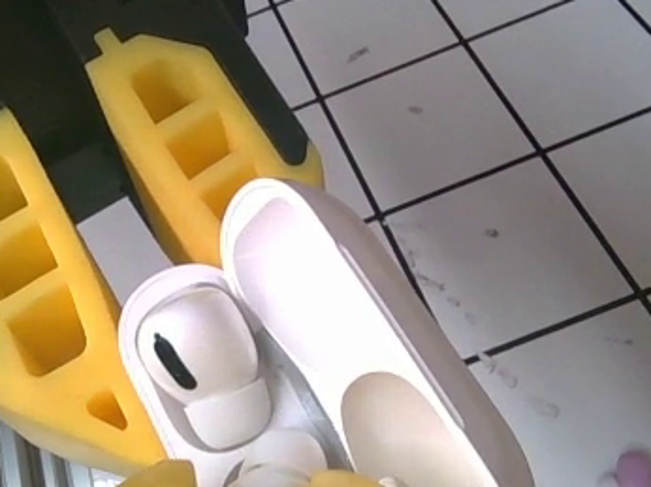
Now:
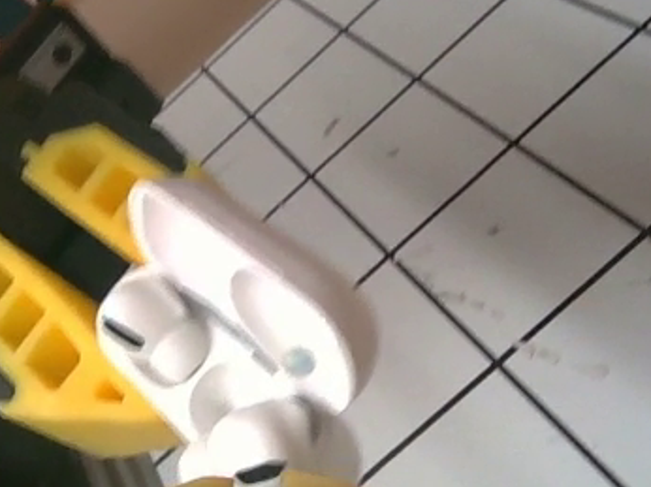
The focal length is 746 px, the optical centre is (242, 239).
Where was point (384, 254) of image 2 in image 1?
[375, 213]
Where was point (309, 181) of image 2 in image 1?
[317, 103]
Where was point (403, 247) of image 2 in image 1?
[396, 213]
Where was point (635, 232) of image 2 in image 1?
[628, 289]
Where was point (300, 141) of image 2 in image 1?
[319, 56]
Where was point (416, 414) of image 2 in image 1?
hidden
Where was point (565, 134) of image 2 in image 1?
[595, 164]
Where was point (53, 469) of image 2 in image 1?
out of view
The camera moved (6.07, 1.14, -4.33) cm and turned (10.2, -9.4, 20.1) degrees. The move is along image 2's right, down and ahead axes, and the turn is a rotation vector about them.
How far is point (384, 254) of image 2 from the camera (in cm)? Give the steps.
Match in image 1: (375, 213)
Lens distortion: small
With the camera's turn undone = (375, 213) rotated by (-10.2, 9.4, -20.1) degrees = (510, 277)
Shift in x = 510 - 384 = 126 px
Pixels from centre = 510 - 242 = 268 px
Depth = (focal length * move right - pixels from centre * move ahead) / shift = (746 * 6.07 - 268 * (-4.33)) / 126 = (4528.22 - (-1160.44)) / 126 = 5688.66 / 126 = 45.1 cm
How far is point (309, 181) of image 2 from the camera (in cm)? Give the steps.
Match in image 1: (317, 103)
Lens distortion: small
With the camera's turn undone = (317, 103) rotated by (-10.2, 9.4, -20.1) degrees = (410, 194)
Shift in x = 410 - 309 = 101 px
Pixels from centre = 410 - 242 = 168 px
Depth = (focal length * move right - pixels from centre * move ahead) / shift = (746 * 6.07 - 168 * (-4.33)) / 101 = (4528.22 - (-727.44)) / 101 = 5255.66 / 101 = 52.0 cm
